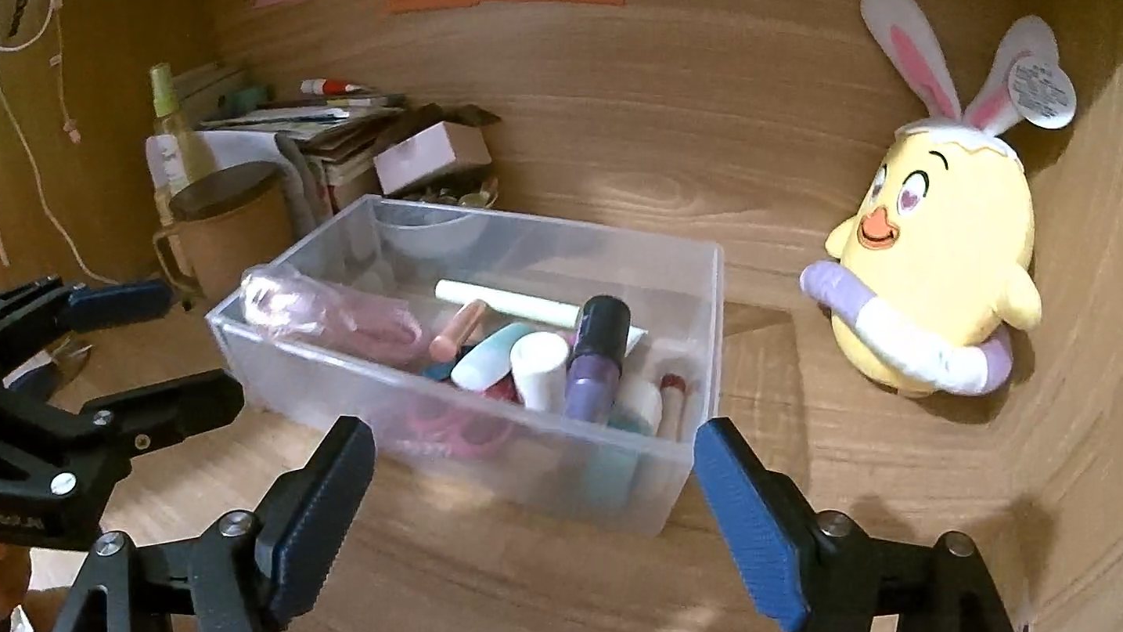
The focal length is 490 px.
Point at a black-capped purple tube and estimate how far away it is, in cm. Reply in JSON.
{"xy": [603, 326], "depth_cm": 23.3}
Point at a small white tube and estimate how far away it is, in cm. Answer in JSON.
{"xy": [538, 359], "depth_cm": 23.2}
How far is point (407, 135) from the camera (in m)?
0.353
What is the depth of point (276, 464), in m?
0.238
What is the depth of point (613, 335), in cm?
23.0
